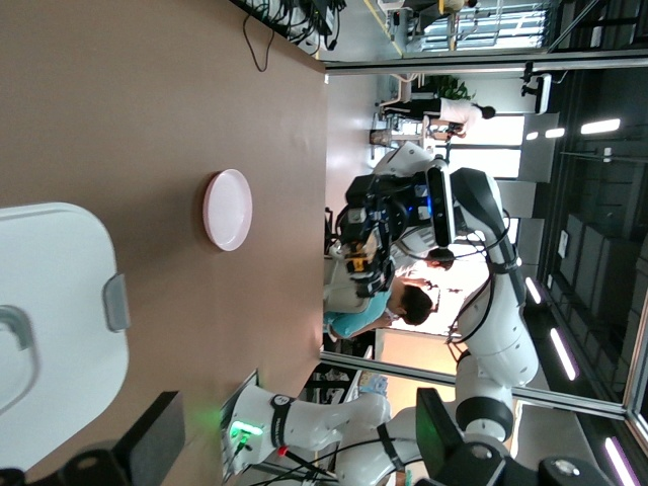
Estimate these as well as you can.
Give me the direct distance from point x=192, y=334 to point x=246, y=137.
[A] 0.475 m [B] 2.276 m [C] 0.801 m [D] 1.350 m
A
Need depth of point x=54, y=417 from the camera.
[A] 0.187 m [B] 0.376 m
B
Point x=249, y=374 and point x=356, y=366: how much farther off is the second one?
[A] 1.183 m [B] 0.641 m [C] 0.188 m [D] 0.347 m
B
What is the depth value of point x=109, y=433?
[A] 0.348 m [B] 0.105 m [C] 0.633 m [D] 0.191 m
C
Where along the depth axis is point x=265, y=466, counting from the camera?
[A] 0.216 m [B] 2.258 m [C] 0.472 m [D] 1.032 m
D
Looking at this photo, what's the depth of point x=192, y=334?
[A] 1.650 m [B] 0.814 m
B
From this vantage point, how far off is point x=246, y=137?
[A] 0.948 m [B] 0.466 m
A
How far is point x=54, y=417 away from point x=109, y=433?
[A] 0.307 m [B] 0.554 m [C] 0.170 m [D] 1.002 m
A
